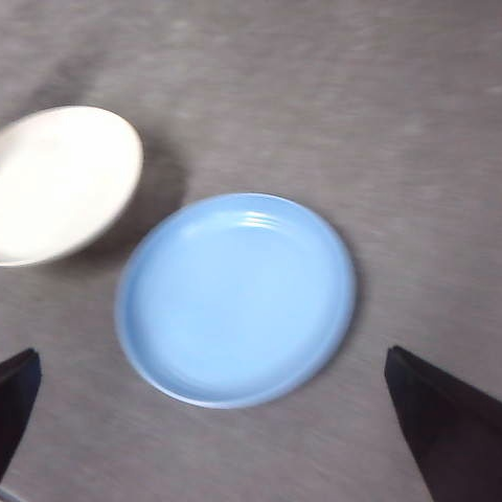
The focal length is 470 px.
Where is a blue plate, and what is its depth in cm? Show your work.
Position in the image: (235, 302)
Endpoints: (117, 300), (354, 300)
Apparent span = 354 - 117 = 237 px
Real span: about 20.3 cm
Distance from the camera = focal length * real span / apparent span = 470 * 20.3 / 237 = 40.3 cm
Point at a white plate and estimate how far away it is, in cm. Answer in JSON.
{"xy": [63, 182], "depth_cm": 50.9}
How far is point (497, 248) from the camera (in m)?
0.386
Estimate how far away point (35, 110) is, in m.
0.638
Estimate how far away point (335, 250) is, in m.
0.402
